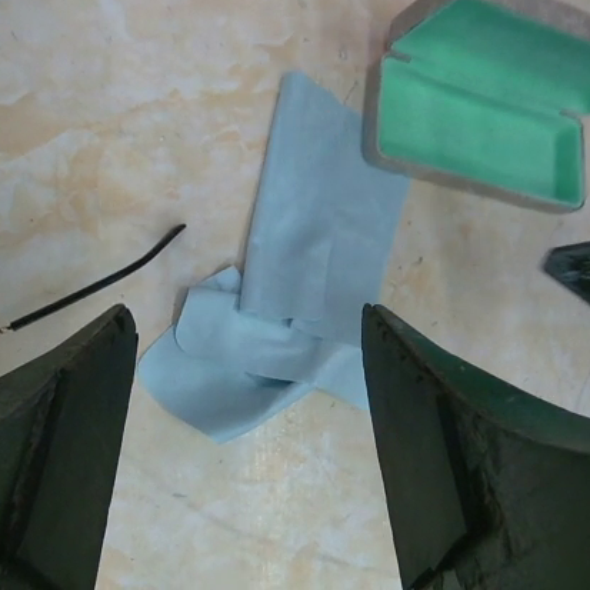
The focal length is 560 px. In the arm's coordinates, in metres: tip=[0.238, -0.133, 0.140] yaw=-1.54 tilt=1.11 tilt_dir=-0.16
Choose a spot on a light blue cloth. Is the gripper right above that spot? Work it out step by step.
Light blue cloth: at (256, 343)
Spot straight below the gripper: (158, 339)
Error right in the image: about 0.050 m
Error up in the image: about -0.002 m
Image right, in the arm's axes = (cos(yaw), sin(yaw)) = (cos(-1.54), sin(-1.54)) = (0.031, -1.000)
Image up, in the arm's axes = (-sin(yaw), cos(yaw)) = (1.000, 0.031)
Move = error right * image right + error up * image up = 0.050 * (0.031, -1.000) + (-0.002) * (1.000, 0.031) = (0.000, -0.050) m
Target = tip + move = (0.238, -0.133) + (0.000, -0.050) = (0.238, -0.183) m
Distance to move = sqrt(0.000^2 + (-0.050)^2) = 0.050 m
Lined up (within 0.02 m)? 0.050 >= 0.02, so no
